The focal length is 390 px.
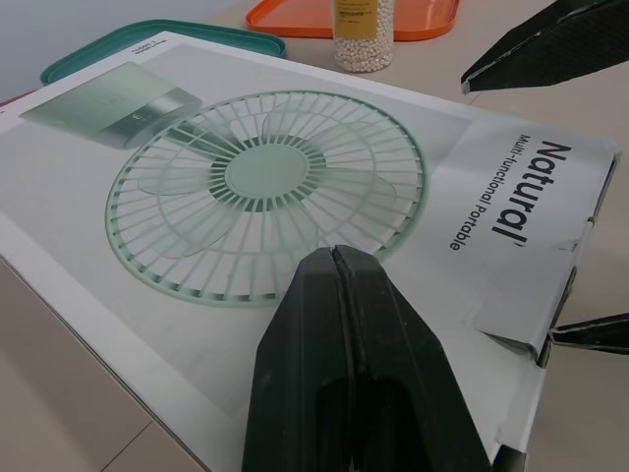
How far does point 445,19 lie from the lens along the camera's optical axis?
39.2 centimetres

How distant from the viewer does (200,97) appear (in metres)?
0.18

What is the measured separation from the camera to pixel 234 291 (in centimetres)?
10.6

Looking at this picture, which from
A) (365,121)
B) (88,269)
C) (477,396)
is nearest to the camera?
(477,396)

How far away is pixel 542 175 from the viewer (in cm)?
12.9

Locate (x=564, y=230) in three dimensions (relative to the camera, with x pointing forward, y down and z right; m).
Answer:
(0.114, -0.002, 0.074)

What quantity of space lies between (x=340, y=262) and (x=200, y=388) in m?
0.04

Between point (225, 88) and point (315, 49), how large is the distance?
23.8cm

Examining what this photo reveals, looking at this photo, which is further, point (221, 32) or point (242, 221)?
point (221, 32)

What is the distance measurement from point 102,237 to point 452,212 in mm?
109

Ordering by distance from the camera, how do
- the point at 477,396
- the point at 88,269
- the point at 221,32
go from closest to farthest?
the point at 477,396
the point at 88,269
the point at 221,32

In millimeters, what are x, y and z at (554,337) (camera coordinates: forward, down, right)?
(95, 24, 59)

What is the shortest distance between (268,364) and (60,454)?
5.93 inches

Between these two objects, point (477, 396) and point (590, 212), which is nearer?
point (477, 396)

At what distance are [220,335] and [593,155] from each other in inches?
5.37

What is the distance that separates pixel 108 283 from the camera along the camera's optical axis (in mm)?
109

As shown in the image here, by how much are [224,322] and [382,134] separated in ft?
0.30

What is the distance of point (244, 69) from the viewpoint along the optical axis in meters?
0.19

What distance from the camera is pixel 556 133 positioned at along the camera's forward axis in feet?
0.46

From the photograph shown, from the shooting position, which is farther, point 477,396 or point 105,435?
point 105,435

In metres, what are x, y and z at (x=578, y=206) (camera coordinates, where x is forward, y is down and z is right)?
(0.120, -0.010, 0.083)

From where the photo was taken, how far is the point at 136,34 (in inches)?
17.71

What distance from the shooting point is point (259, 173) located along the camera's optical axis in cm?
13.9
